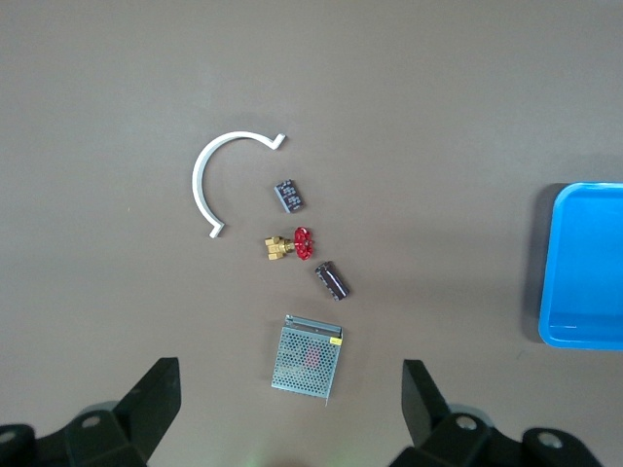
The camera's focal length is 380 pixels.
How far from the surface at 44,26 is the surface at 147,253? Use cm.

Around 39 centimeters, point to point.

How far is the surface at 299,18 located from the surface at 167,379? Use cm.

They're about 58 centimeters apart.

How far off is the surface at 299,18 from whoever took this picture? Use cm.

Maybe 57 centimeters.

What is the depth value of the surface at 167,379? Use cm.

Approximately 14 centimeters.

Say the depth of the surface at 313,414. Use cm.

Approximately 67 centimeters.

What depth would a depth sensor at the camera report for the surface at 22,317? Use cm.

Approximately 67 centimeters.

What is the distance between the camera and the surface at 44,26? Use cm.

Looks like 59 centimeters.

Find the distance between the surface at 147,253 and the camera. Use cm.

Looks like 64 centimeters.

